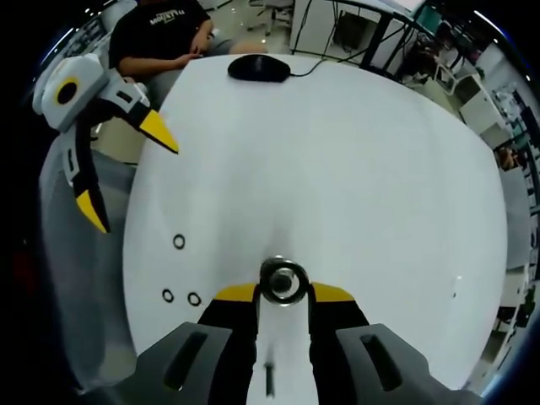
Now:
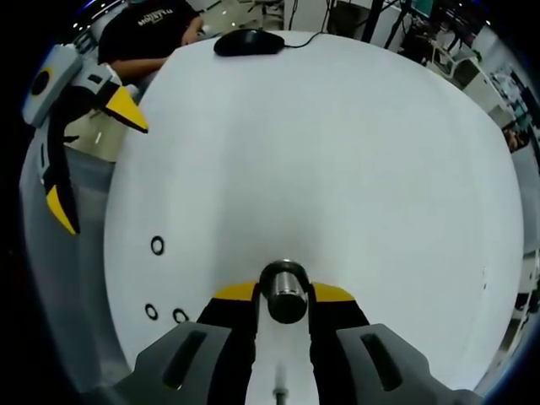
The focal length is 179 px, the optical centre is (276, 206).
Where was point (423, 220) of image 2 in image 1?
[392, 233]
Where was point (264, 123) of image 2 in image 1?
[269, 149]
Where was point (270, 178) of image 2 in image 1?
[271, 195]
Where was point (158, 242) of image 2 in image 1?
[179, 239]
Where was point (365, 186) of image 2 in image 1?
[344, 204]
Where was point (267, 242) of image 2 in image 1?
[267, 242]
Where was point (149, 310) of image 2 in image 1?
[166, 294]
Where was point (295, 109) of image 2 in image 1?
[295, 138]
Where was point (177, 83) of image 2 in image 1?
[194, 99]
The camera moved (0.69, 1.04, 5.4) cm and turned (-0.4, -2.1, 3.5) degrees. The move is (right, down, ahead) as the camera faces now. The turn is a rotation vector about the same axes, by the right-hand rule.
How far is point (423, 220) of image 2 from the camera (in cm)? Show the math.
Match in image 1: (392, 233)
Lens distortion: too large to triangulate
Estimated depth ~ 14.5 cm
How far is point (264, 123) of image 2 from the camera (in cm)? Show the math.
Match in image 1: (269, 149)
Lens distortion: too large to triangulate
Estimated depth ~ 16.8 cm
